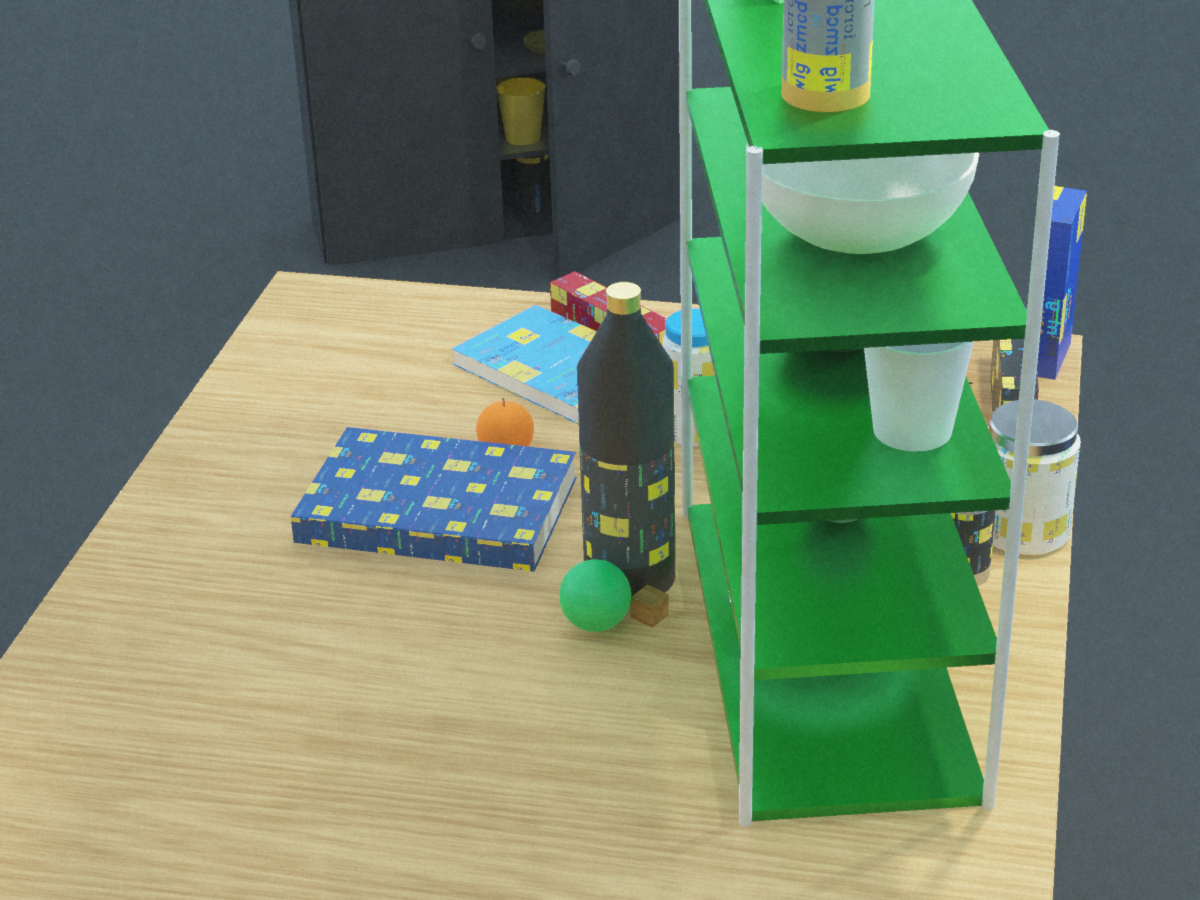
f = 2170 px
### When you look at this picture and think about how far things are from the camera, which would you say is nearer, the cup at column 916, row 392 or the jar at column 1042, row 475?
Of the cup at column 916, row 392 and the jar at column 1042, row 475, the lower depth value goes to the cup.

### How far off is the jar at column 1042, row 475 from the box at column 1060, row 279 in feet? Roughly is fine.
A straight line from the box at column 1060, row 279 to the jar at column 1042, row 475 would be 1 ft long.

### Check whether the distance from the camera to the box at column 1060, row 279 is below 10 ft.
yes

